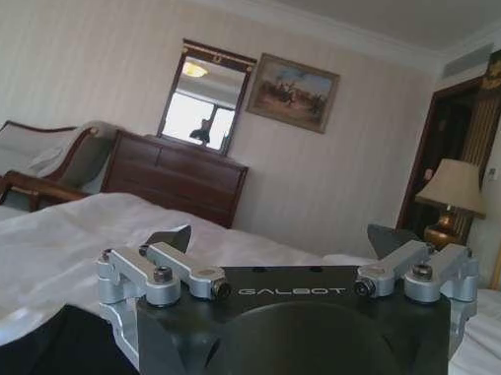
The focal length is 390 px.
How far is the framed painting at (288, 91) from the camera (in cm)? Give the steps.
True span ~ 77.3 cm
Edges: (255, 82), (331, 104)
Apparent span = sqrt((331 - 255)**2 + (104 - 82)**2) = 79 px
Depth = focal length * true span / apparent span = 390 * 77.3 / 79 = 381.6 cm
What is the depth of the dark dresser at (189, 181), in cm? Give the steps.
True span ~ 111.6 cm
Edges: (110, 158), (239, 196)
Apparent span = sqrt((239 - 110)**2 + (196 - 158)**2) = 134 px
Depth = focal length * true span / apparent span = 390 * 111.6 / 134 = 324.8 cm
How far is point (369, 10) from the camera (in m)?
3.339
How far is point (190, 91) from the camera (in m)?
3.700
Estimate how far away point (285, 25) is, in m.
3.786
